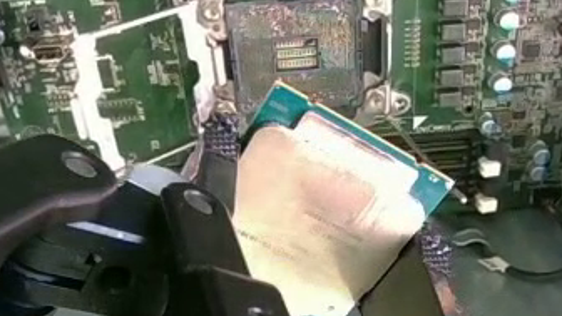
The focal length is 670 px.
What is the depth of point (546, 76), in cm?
30.2
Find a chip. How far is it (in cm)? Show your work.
Pixel: (298, 42)
Endpoints: (232, 55), (361, 53)
Apparent size = √((361 − 232)² + (55 − 53)²) = 129 px
True size ≈ 5.7 cm
Distance = focal length × true size / apparent size = 670 × 5.7 / 129 = 29.6 cm
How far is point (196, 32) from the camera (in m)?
0.28
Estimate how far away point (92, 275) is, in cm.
10.3
